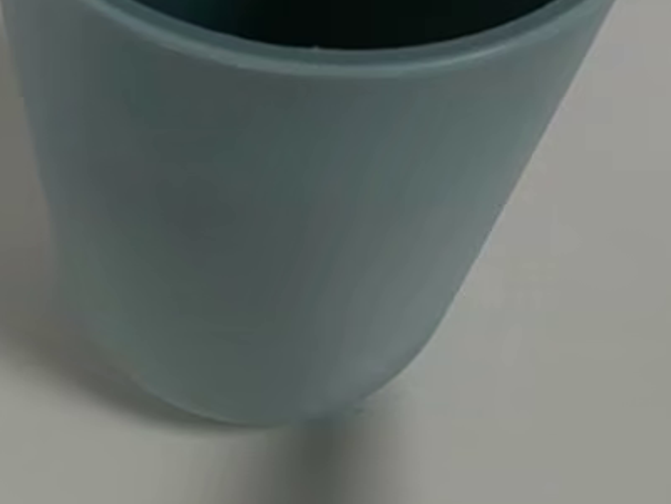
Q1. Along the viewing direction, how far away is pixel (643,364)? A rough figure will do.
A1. 21 cm

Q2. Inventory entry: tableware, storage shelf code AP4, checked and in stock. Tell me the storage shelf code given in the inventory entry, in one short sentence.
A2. The storage shelf code is AP4.

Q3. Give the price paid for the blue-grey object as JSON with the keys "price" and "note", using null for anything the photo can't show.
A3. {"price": null, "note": "The price can't be told from the photo."}

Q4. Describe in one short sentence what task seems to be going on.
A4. The camera is close to a cup on a pale surface, perhaps to pick it up or having just put it down.

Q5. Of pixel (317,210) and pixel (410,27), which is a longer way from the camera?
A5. pixel (410,27)

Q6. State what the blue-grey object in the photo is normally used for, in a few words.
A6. Holding drinks

